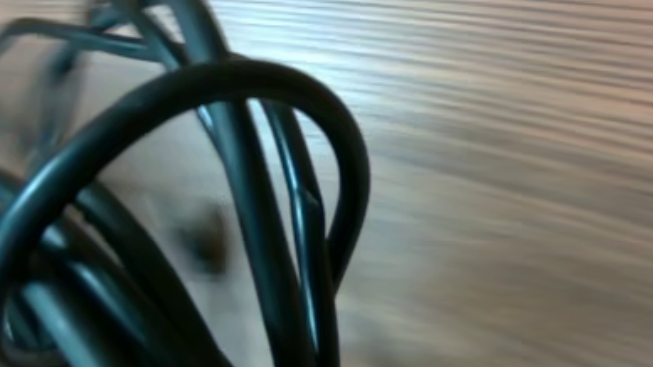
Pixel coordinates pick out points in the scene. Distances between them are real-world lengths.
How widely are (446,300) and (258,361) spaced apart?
0.069 m

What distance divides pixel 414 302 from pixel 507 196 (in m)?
0.040

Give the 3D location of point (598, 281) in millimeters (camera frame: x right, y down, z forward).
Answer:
(69, 25, 140)

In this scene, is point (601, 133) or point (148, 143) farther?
point (148, 143)

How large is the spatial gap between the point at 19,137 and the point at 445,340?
0.686ft

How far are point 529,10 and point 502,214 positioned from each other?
0.056 meters

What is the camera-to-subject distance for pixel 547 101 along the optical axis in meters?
0.149

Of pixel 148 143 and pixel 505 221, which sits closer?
pixel 505 221

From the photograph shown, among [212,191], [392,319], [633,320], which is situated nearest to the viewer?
[633,320]

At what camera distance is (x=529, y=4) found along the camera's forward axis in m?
0.154

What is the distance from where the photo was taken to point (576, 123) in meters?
0.146

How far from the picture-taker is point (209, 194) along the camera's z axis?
19.6 centimetres

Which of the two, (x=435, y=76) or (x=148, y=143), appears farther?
(x=148, y=143)

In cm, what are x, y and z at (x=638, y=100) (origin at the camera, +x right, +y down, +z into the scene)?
(7.7, -2.0, 14.0)

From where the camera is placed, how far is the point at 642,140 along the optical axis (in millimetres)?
139

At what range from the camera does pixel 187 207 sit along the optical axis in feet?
0.656

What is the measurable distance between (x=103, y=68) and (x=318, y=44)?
10.0 cm

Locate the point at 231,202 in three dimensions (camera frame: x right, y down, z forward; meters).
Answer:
(-0.034, 0.007, 0.191)

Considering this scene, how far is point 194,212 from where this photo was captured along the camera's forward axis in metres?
0.198

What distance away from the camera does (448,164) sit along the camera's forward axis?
160 mm

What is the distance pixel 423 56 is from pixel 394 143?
0.088 ft

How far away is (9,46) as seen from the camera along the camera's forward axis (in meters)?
0.255

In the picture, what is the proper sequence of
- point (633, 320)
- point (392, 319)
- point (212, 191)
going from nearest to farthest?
1. point (633, 320)
2. point (392, 319)
3. point (212, 191)
